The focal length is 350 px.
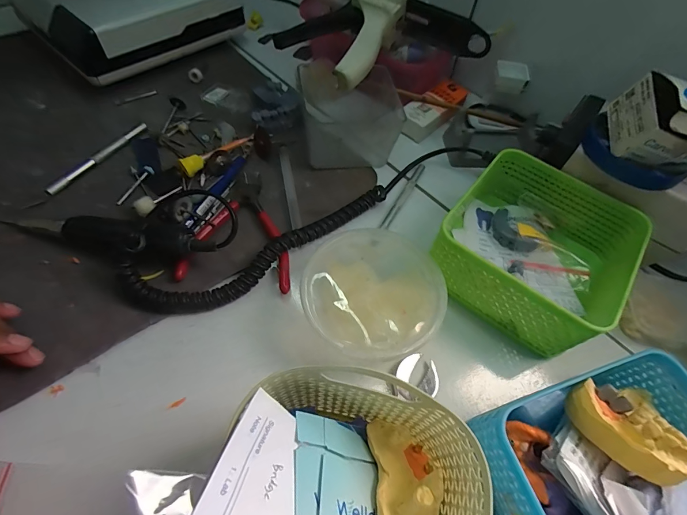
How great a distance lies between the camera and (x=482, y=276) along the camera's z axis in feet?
0.846

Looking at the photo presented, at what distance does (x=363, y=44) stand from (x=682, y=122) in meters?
0.266

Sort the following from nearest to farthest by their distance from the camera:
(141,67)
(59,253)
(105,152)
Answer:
1. (59,253)
2. (105,152)
3. (141,67)

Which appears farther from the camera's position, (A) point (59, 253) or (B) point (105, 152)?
(B) point (105, 152)

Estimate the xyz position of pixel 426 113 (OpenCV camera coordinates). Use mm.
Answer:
(93, -162, 390)

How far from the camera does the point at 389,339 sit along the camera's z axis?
0.775 feet

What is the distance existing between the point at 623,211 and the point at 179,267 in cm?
36.2

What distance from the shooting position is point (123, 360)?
0.826 ft

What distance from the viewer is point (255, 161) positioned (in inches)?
13.94

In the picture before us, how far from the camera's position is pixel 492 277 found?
0.253 metres

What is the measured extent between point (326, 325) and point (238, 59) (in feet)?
1.212

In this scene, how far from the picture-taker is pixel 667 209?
0.269m

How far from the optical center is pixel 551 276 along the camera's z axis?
29.6cm

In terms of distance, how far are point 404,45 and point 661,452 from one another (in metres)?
0.425

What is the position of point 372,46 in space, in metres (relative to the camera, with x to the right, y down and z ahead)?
(0.029, -0.211, 0.348)

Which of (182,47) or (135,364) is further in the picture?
(182,47)

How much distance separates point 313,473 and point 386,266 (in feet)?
0.509

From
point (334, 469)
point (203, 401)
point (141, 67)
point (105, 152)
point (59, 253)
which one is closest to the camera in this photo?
point (334, 469)

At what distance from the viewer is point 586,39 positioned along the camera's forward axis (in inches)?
24.86

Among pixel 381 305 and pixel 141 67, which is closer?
pixel 381 305

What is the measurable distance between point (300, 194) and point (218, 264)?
0.346 ft

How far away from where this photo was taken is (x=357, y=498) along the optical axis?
6.85 inches

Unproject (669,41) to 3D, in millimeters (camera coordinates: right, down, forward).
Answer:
(598, -396, 638)
